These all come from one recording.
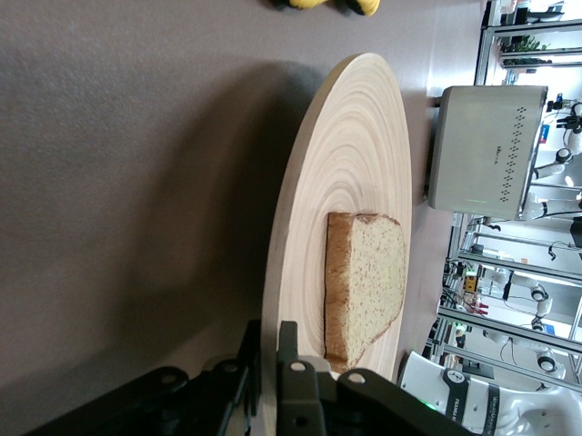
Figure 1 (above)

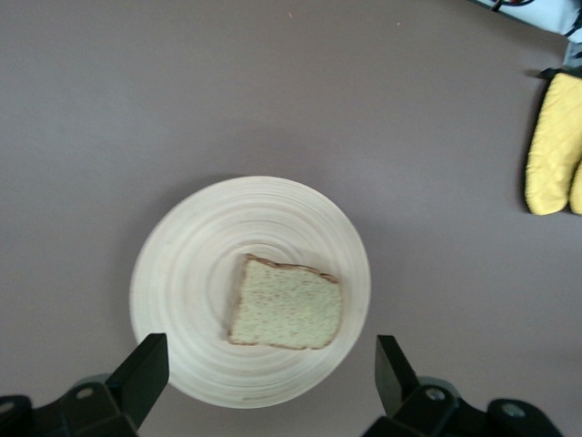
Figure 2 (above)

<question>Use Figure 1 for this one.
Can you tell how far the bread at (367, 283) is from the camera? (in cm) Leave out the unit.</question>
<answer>27.2</answer>
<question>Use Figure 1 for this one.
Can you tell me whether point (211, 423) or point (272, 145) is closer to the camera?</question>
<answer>point (211, 423)</answer>
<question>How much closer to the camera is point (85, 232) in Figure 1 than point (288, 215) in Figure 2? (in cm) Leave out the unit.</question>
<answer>33.2</answer>
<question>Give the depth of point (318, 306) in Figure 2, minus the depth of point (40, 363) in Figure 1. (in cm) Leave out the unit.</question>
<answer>35.3</answer>
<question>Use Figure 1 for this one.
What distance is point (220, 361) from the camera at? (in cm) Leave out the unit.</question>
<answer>12.4</answer>
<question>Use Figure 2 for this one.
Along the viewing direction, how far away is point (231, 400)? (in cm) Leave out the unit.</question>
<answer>47.4</answer>
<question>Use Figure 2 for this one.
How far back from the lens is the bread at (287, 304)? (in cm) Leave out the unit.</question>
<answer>46.9</answer>
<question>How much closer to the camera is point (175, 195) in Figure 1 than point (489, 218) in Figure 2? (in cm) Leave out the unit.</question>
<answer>41.7</answer>
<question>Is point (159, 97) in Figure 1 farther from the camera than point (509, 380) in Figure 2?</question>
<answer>Nope</answer>
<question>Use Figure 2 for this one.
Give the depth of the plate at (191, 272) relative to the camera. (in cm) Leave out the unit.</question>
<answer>44.6</answer>
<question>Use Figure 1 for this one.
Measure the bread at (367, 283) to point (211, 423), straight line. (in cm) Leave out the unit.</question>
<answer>20.2</answer>
